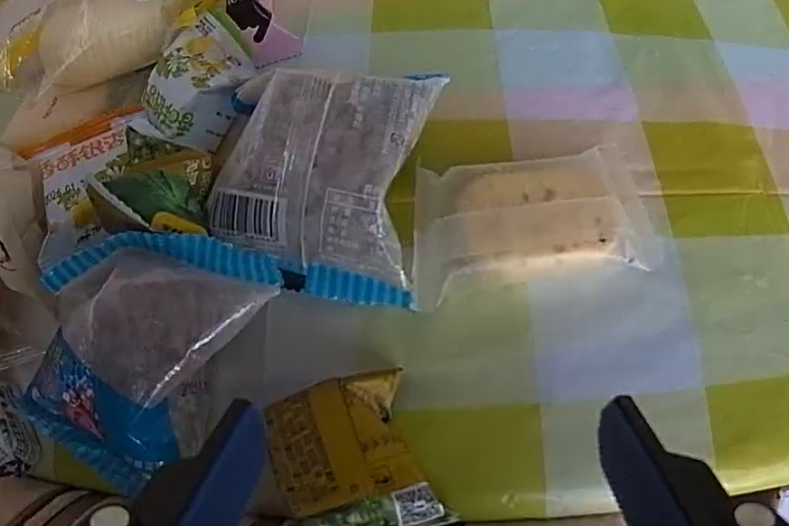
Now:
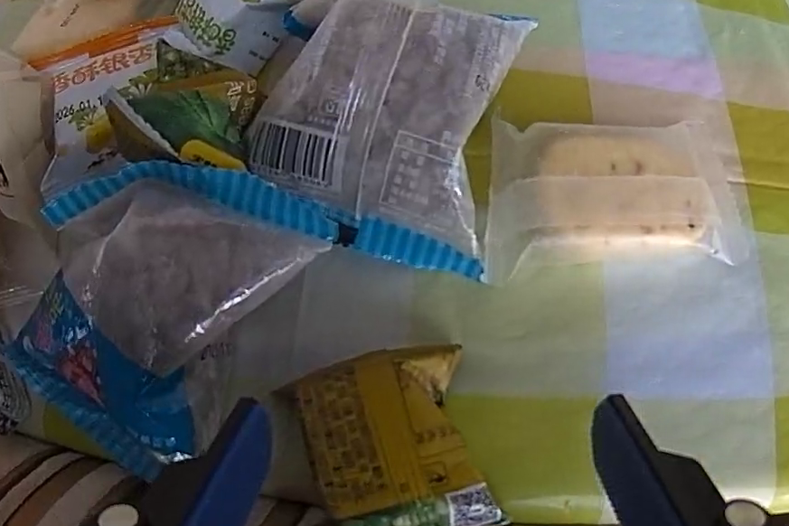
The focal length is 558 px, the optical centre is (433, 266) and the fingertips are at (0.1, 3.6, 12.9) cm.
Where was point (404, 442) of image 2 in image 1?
[351, 450]
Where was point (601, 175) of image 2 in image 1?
[514, 205]
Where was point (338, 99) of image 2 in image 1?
[275, 167]
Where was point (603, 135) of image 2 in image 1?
[516, 169]
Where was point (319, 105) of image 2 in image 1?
[261, 173]
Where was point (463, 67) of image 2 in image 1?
[379, 128]
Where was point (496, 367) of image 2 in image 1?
[436, 383]
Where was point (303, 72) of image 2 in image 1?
[247, 146]
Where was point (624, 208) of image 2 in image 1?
[537, 232]
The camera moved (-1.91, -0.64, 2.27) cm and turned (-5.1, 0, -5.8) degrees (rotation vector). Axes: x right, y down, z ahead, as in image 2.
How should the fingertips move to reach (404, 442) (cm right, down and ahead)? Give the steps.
In image 1: (351, 450)
Lens distortion: small
Without the rotation = (351, 450) rotated by (5.1, 0, 5.8) degrees = (338, 388)
Parallax in x = 338 - 404 = -66 px
Pixels from centre = 338 - 433 = -95 px
Depth = (focal length * move right - pixels from centre * move ahead) / parallax = (558 * (-1.91) - (-95) * 2.27) / (-66) = (-1065.78 - (-215.65)) / (-66) = -850.13 / (-66) = 12.9 cm
Right of the camera = (x - centre x) * depth / focal length = (404 - 433) * 12.9 / 558 = -0.7 cm
Down from the camera = (y - centre y) * depth / focal length = (442 - 266) * 12.9 / 558 = 4.1 cm
Offset = (right, down, depth) - fingertips = (-0.7, 4.1, 12.9) - (0.1, 3.6, 12.9) = (-0.8, 0.5, 0.0) cm
Between the fingers? yes
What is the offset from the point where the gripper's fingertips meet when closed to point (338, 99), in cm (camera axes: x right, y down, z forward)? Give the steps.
In image 1: (275, 167)
Lens distortion: small
Without the rotation = (275, 167) rotated by (5.1, 0, 5.8) degrees = (285, 99)
Parallax in x = 285 - 338 = -53 px
Pixels from centre = 285 - 433 = -148 px
Depth = (focal length * move right - pixels from centre * move ahead) / parallax = (558 * (-1.91) - (-148) * 2.27) / (-53) = (-1065.78 - (-335.96)) / (-53) = -729.82 / (-53) = 13.8 cm
Right of the camera: about -2.5 cm
Down from the camera: about -4.3 cm
Offset = (right, down, depth) - fingertips = (-2.5, -4.3, 13.8) - (0.1, 3.6, 12.9) = (-2.6, -7.9, 0.9) cm
Between the fingers? no
